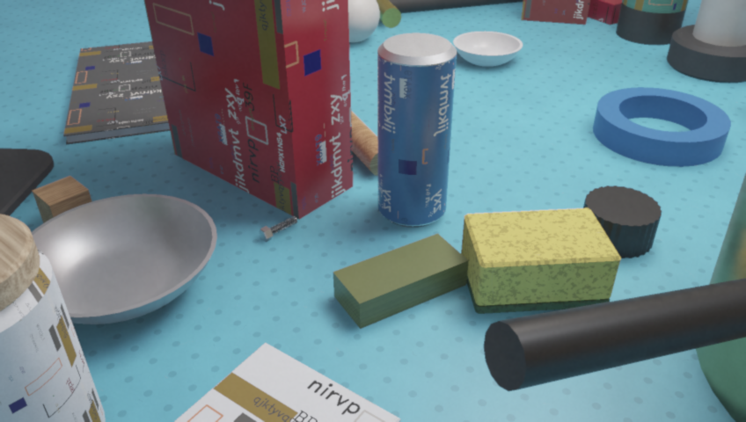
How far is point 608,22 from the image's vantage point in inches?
34.39

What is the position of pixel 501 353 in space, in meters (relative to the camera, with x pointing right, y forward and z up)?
(0.040, 0.206, -0.045)

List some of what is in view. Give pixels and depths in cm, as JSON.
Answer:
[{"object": "bowl", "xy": [487, 47], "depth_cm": 78.9}]

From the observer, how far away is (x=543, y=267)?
39.7cm

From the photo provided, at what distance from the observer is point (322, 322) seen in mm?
411

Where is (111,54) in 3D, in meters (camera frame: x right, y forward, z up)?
(-0.307, 0.769, 0.183)

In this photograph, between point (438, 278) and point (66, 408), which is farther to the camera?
point (438, 278)

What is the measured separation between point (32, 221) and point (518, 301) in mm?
368

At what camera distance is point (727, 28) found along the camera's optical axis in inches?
27.50

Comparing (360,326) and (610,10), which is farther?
(610,10)

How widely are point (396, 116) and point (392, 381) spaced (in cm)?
17.5

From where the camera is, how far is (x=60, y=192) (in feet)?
1.583

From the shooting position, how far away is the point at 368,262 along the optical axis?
426mm

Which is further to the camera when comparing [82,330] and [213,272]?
[213,272]

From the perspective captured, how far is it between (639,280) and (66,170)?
469 mm

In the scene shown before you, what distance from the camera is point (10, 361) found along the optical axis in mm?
266

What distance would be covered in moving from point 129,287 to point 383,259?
168 millimetres

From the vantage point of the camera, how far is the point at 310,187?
1.635 ft
